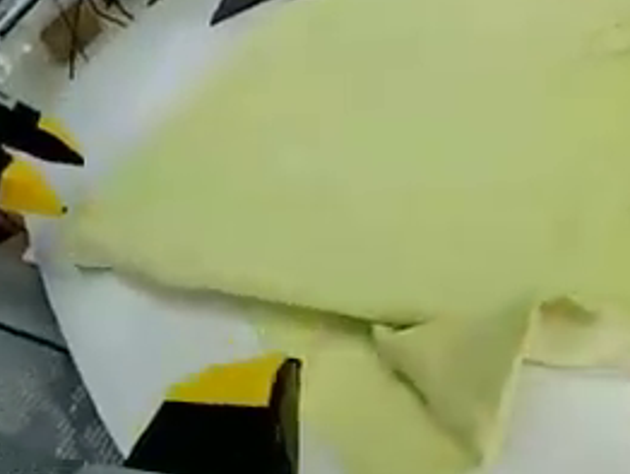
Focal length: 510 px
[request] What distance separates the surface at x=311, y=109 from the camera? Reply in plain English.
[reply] The depth is 11.6 in.
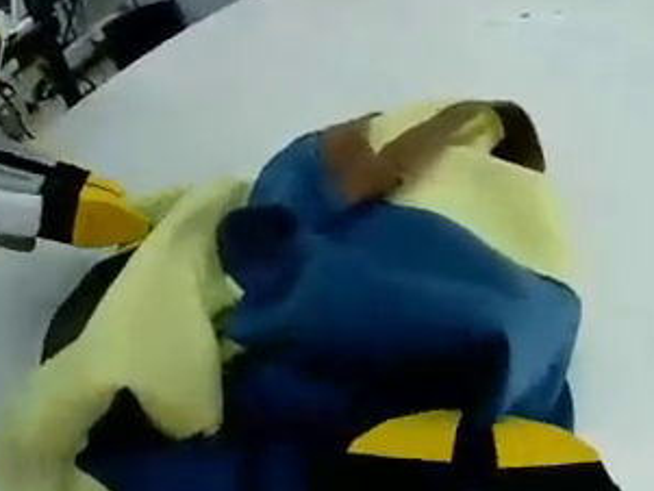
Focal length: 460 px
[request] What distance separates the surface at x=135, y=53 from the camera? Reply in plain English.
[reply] The depth is 91.4 in.
